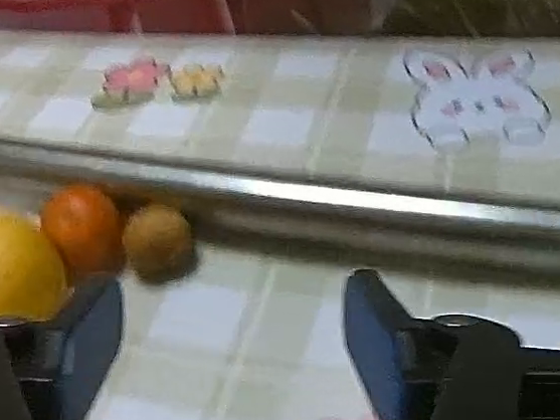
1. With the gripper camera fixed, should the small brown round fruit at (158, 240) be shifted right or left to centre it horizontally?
right
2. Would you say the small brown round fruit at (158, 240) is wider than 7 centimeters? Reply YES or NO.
NO
